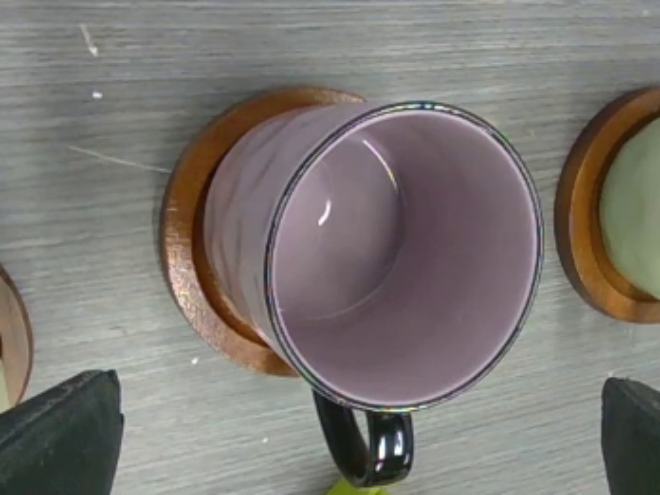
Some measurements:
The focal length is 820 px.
> Find the distance between the spot at (543,184) and the camera. [centimetres]
35.7cm
> Can you estimate how far the spot at (518,478) is from the spot at (543,184) (centimetres)?
14.0cm
> How far is the spot at (623,368) from me, looking through this camera (centimetres)?
39.4cm
> Checking: how far is the spot at (414,122) from my camera right now (centimetres)?
24.8cm
> Along the optical axis, what's the offset from the spot at (95,296) to the spot at (518,478) (centimetres)?
8.7cm
> Guess how far the spot at (171,21) is from the lens. [centimetres]
28.8cm
> Between the spot at (414,122) and the spot at (171,21), what's the distance (centimetres)?
9.8cm
> Checking: how far is the spot at (389,374) from my camera right now (centimetres)?
25.4cm
